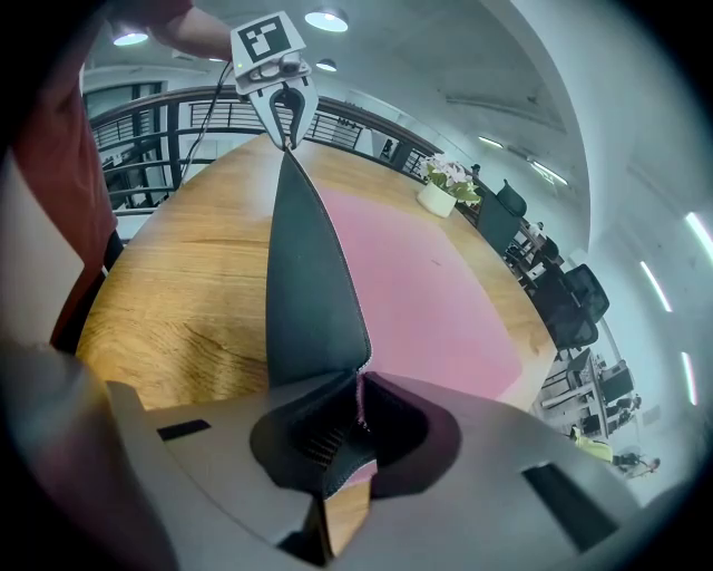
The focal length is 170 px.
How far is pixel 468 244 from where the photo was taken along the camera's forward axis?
468 millimetres

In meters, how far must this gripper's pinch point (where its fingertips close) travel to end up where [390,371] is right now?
0.046

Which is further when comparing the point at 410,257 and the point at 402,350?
the point at 410,257

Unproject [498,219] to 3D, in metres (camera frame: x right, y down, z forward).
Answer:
(1.003, -0.499, 0.977)

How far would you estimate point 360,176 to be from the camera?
1.478ft

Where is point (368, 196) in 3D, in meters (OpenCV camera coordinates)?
(0.016, -0.210, 0.362)

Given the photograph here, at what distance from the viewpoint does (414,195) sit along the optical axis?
1.833 feet

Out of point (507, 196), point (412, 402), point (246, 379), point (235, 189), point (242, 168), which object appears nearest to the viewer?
point (412, 402)

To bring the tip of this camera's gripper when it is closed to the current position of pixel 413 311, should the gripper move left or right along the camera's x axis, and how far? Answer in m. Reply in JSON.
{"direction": "right", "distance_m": 0.067}

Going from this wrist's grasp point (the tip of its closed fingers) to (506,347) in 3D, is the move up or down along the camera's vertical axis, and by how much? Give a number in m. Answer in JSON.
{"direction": "down", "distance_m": 0.050}

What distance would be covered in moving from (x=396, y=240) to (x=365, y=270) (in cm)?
10.9

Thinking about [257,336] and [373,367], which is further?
[373,367]

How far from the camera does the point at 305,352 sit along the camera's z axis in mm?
113

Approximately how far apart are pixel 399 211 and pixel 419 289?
238mm

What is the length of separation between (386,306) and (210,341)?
0.160 m

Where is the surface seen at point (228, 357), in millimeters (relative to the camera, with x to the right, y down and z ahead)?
(-92, 49, 94)

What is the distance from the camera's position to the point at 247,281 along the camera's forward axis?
0.134 m

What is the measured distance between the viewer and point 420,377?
13.9 centimetres

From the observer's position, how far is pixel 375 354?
5.47 inches

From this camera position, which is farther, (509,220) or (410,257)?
(509,220)

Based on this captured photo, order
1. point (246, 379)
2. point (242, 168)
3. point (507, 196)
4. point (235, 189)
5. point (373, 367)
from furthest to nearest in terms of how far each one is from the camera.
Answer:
1. point (507, 196)
2. point (242, 168)
3. point (235, 189)
4. point (373, 367)
5. point (246, 379)

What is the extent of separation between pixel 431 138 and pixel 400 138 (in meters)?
5.660

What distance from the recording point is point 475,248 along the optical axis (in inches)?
19.02

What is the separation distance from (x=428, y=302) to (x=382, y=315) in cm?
7.7

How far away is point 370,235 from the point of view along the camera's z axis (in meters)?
0.250

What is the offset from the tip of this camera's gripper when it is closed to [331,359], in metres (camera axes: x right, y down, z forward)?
(-0.015, 0.000, 0.009)

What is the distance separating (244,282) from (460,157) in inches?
284.74
